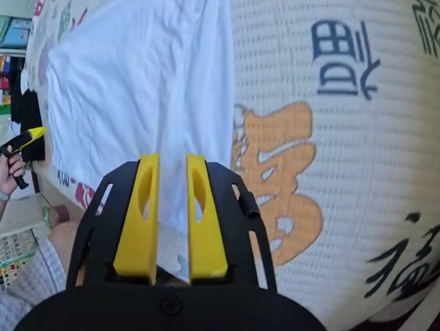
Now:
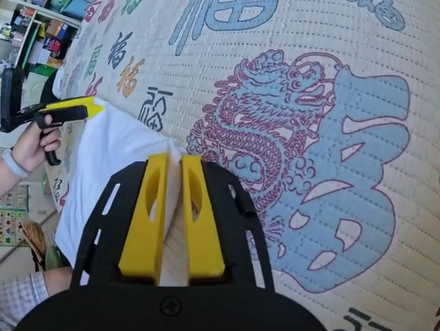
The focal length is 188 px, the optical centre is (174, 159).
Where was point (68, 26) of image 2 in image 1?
[11, 57]
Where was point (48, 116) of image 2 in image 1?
moved
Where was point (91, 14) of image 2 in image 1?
[40, 7]
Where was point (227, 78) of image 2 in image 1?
out of view
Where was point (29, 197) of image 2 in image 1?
[37, 239]
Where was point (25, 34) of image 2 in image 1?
out of view
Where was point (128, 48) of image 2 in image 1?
out of view
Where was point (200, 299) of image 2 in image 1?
on the gripper
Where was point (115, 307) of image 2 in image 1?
on the gripper
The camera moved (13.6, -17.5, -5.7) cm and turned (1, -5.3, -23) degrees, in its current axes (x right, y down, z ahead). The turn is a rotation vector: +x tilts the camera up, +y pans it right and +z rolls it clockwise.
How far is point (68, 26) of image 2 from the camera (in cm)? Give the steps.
Same point in image 1: (11, 57)
Lens distortion: too large to triangulate
Depth by eye ~ 180.2 cm
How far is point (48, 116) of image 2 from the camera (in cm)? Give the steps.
Same point in image 1: it moved, so can't triangulate
Depth by eye ~ 27.9 cm
